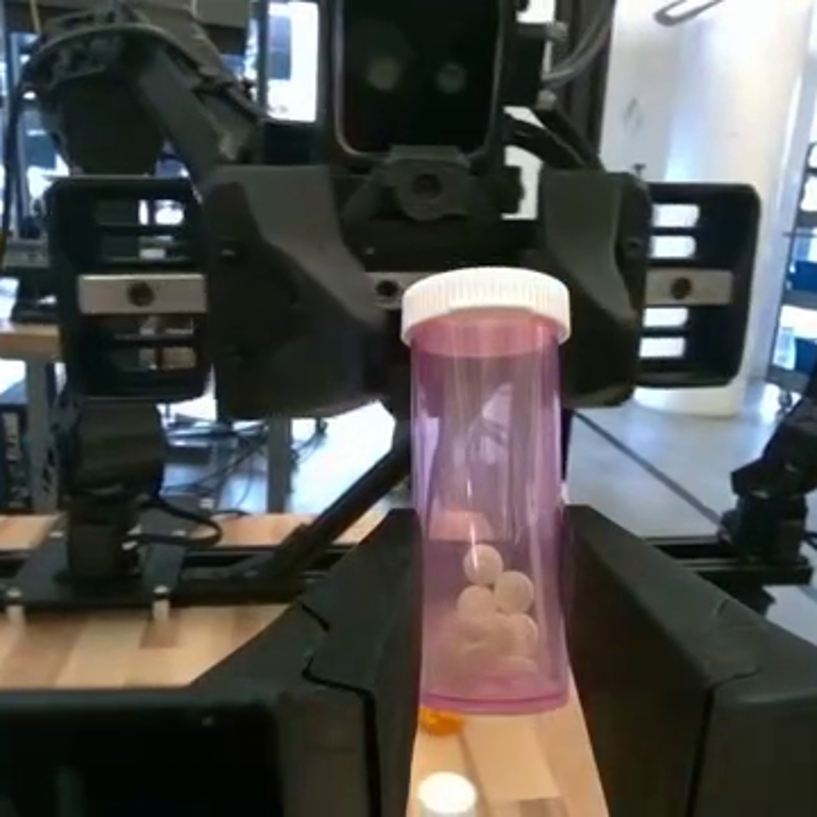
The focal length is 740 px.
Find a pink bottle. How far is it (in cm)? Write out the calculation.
Pixel: (484, 314)
Endpoints: (485, 268), (485, 711)
Apparent size = 711 - 268 = 443 px
Physical size ≈ 6.3 cm
Depth = focal length × physical size / apparent size = 740 × 6.3 / 443 = 10.5 cm
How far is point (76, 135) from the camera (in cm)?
46.1
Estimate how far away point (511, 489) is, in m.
0.10
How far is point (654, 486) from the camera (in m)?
3.33
